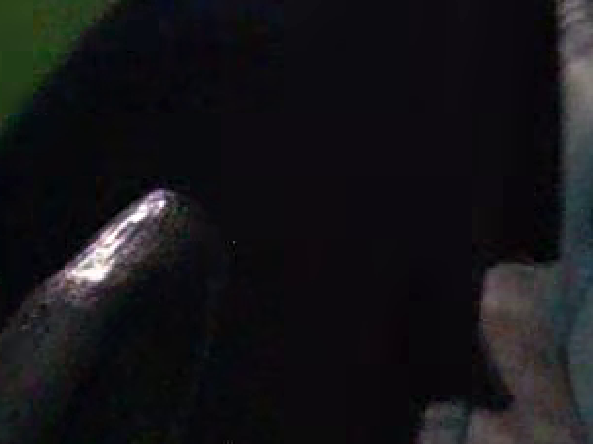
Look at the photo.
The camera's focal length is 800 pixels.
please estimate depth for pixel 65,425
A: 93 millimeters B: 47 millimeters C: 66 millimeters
C
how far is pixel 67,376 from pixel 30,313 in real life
9 millimeters
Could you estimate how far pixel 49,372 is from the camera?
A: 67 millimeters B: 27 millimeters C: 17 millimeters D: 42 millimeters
A
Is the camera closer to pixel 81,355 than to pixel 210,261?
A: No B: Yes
B
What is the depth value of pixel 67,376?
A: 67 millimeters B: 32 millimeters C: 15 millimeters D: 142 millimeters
A
